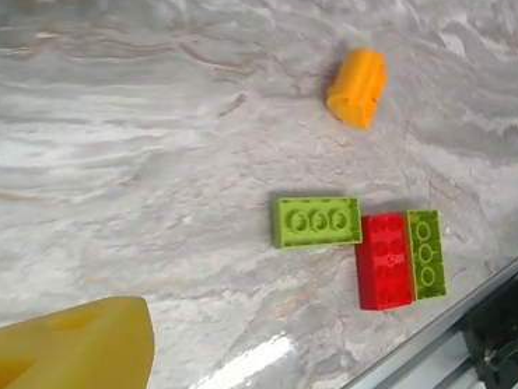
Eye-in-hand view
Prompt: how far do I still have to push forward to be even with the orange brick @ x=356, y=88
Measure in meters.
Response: In the pointing direction, the distance still to close between the jaws and the orange brick @ x=356, y=88 is 0.282 metres.

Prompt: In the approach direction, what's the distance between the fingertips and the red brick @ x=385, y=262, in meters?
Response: Along the tool axis, the red brick @ x=385, y=262 sits beyond the tool tip by 0.230 metres.

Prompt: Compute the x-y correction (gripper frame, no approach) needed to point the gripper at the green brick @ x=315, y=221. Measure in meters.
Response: The sideways and vertical offset from the gripper's axis to the green brick @ x=315, y=221 is 0.019 metres to the left and 0.145 metres down.

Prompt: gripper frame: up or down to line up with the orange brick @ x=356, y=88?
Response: To aim directly at the orange brick @ x=356, y=88, the end effector must shift, in its own frame, down.

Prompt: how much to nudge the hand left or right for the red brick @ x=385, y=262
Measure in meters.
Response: To line the gripper up with the red brick @ x=385, y=262, it needs to move 0.028 metres to the right.

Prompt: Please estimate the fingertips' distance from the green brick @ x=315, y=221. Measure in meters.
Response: The gap from the gripper tips to the green brick @ x=315, y=221 is around 0.272 metres.

